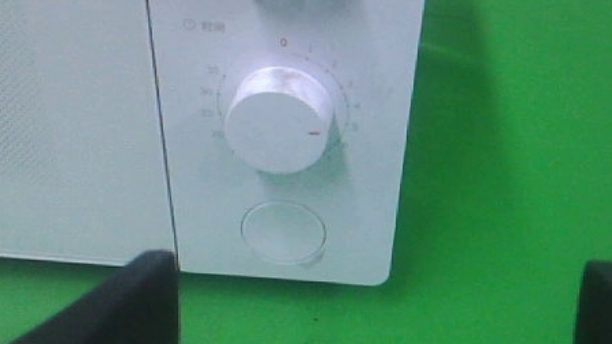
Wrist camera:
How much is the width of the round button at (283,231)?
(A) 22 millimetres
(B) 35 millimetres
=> B
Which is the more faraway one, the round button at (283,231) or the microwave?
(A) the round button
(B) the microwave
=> A
